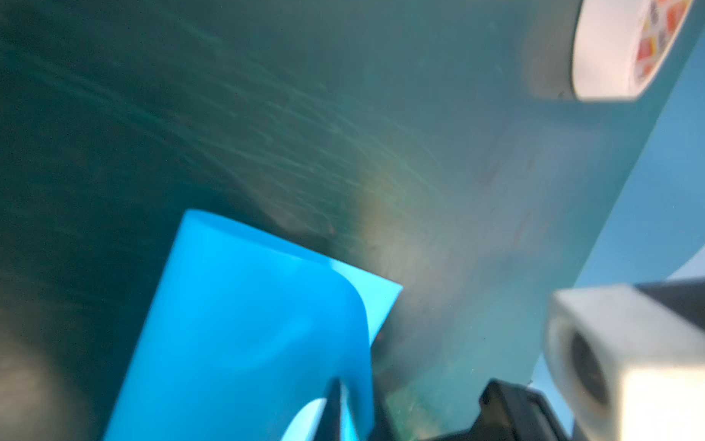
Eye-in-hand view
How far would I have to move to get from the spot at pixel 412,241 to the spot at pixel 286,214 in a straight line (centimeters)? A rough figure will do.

I'd say 6 centimeters.

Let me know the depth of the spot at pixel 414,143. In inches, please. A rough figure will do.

It's roughly 4 inches from the lens.

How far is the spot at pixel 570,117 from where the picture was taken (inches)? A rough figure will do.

Somewhere near 7 inches.

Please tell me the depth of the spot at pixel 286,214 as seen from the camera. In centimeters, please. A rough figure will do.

Close to 7 centimeters.

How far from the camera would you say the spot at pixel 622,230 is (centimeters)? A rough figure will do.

Maybe 37 centimeters.

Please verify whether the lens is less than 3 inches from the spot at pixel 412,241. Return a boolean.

false

